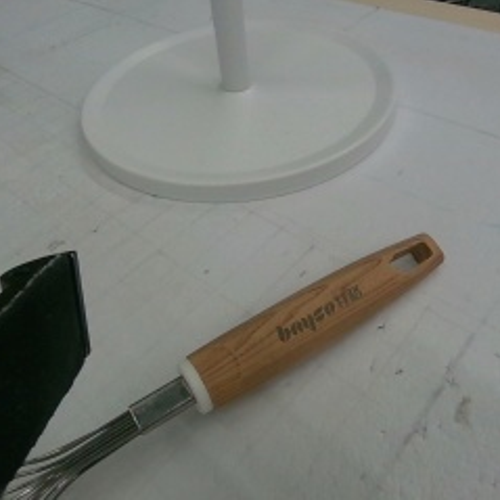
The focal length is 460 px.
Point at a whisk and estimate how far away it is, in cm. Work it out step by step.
Location: (264, 346)
Opposite edges: (206, 346), (236, 396)
Apparent size = √((236 - 206)² + (396 - 346)²) = 58 px
Actual size ≈ 2.0 cm
Distance from the camera = focal length × actual size / apparent size = 460 × 2.0 / 58 = 15.9 cm
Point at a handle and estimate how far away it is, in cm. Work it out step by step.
Location: (296, 327)
Opposite edges: (299, 294), (328, 343)
Apparent size = √((328 - 299)² + (343 - 294)²) = 57 px
Actual size ≈ 2.1 cm
Distance from the camera = focal length × actual size / apparent size = 460 × 2.1 / 57 = 16.9 cm
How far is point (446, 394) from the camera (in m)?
0.165
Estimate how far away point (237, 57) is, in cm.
28.4
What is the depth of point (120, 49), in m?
0.383
